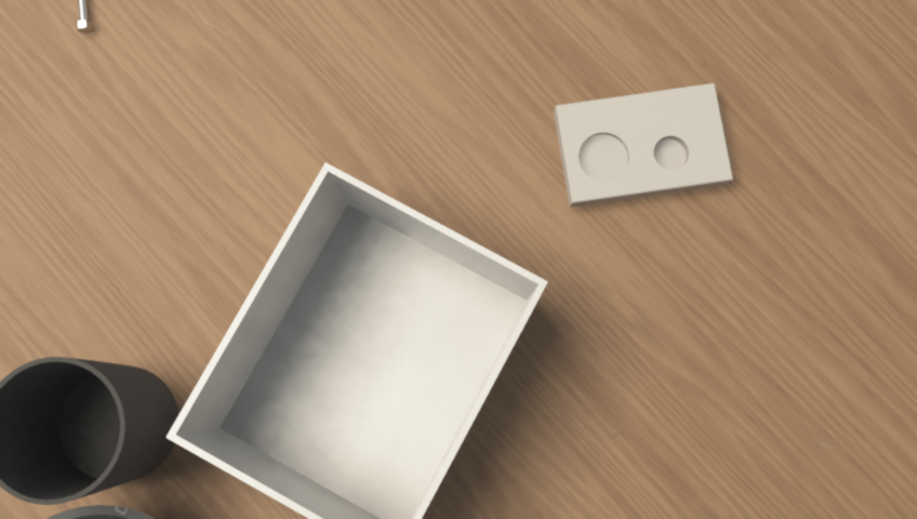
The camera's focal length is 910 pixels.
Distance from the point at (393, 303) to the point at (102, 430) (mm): 135
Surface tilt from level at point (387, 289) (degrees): 0
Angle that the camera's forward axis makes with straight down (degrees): 8
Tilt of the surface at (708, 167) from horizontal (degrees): 0
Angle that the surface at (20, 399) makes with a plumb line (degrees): 1
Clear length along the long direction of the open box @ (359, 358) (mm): 113
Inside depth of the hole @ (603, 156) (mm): 3
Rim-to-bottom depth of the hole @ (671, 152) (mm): 6
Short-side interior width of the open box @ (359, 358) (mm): 91
